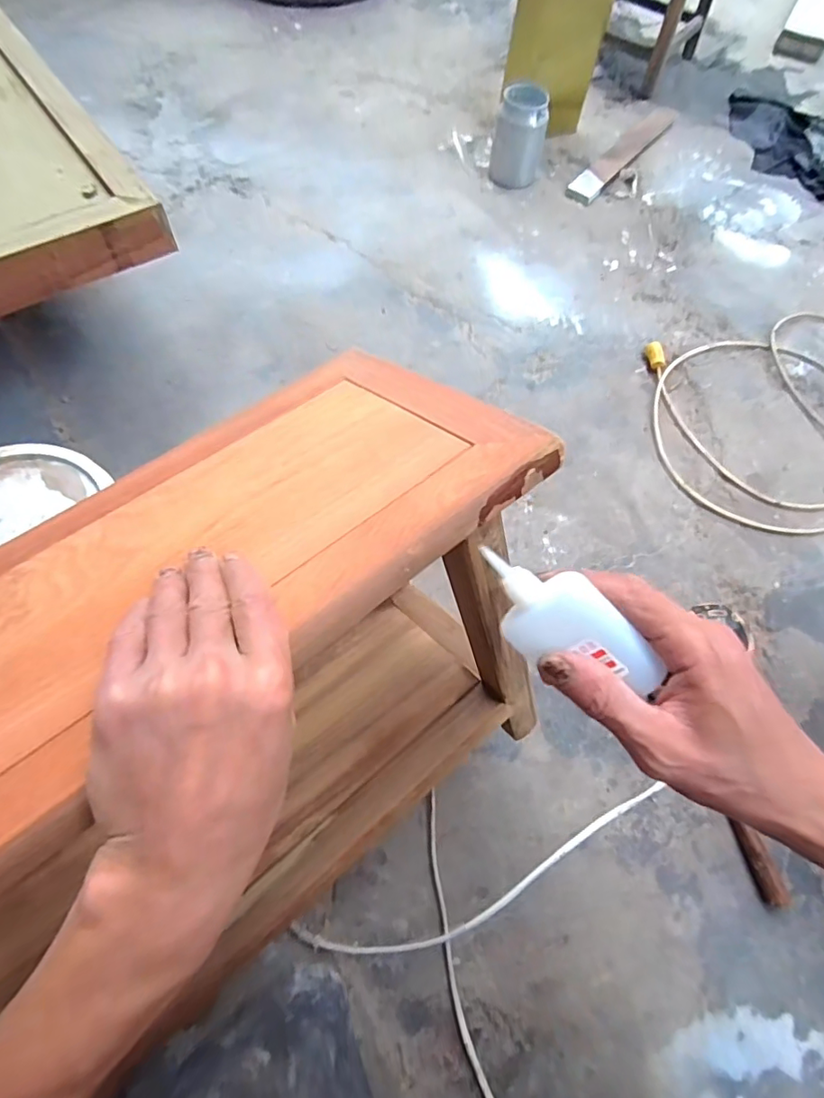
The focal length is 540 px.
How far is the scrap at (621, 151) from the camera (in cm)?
113.4
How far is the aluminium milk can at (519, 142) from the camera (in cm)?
103.2
